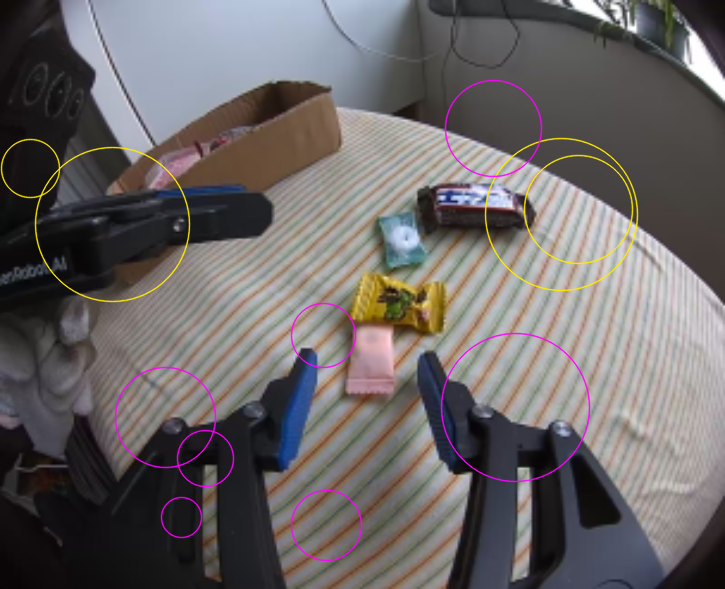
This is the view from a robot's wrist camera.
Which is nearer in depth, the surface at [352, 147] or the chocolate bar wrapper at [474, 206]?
The chocolate bar wrapper at [474, 206]

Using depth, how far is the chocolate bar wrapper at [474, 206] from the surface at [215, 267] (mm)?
Approx. 183 mm

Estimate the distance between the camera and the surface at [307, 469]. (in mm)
Approx. 107 mm

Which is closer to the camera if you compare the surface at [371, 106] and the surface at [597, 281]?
The surface at [597, 281]

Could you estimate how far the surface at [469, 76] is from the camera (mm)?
Approx. 458 mm

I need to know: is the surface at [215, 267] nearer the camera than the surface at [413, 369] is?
No

